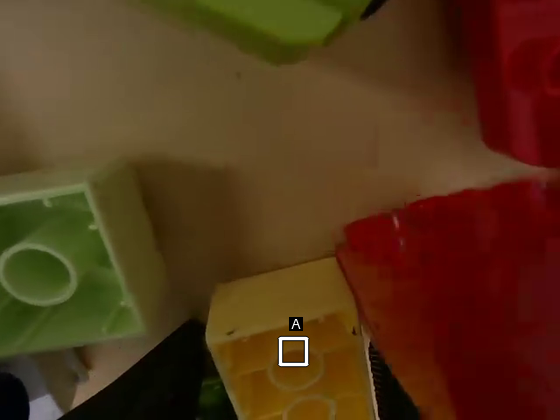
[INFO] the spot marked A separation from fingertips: 0.6 inches.
